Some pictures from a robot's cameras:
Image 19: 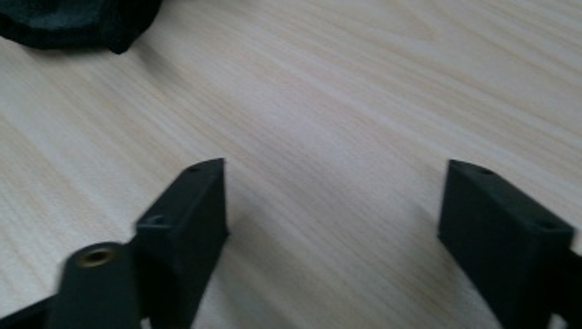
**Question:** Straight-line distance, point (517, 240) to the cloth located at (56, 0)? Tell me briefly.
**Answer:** The estimated distance from the cloth located at (56, 0) to point (517, 240) is 6.6 in.

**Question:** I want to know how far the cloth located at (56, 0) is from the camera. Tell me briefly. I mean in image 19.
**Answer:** The camera sees the cloth located at (56, 0) at a depth of 5.3 in.

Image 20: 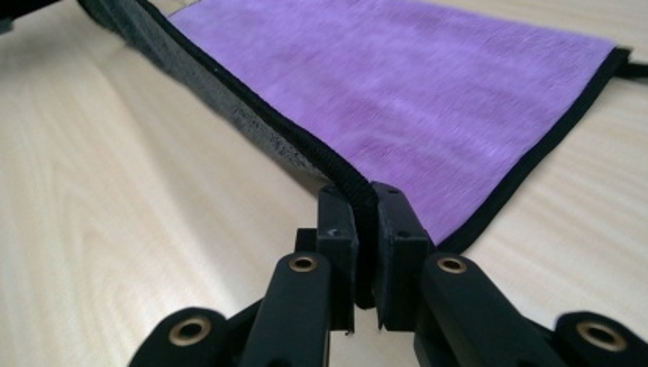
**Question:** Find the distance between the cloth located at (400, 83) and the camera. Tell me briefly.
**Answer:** The camera sees the cloth located at (400, 83) at a depth of 9.5 in.

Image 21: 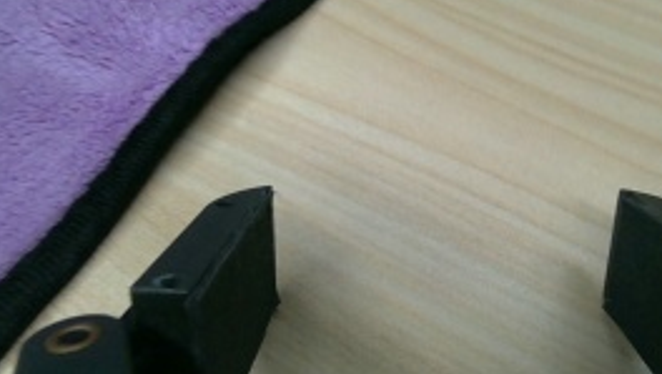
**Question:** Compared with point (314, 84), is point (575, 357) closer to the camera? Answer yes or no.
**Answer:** Yes.

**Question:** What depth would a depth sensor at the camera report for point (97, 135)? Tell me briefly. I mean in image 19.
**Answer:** From the lens, point (97, 135) is about 4.9 in away.

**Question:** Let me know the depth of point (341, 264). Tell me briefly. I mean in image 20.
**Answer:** The z-distance from the camera to point (341, 264) is 2.9 in.

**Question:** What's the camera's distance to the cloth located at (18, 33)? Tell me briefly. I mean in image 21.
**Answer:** The cloth located at (18, 33) is at a depth of 6.0 in.

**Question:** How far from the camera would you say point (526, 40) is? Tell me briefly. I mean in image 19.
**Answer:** The distance from the camera to point (526, 40) is 5.6 in.

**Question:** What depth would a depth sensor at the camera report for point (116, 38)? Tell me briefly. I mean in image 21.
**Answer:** Measured from the camera, point (116, 38) is 5.9 in away.

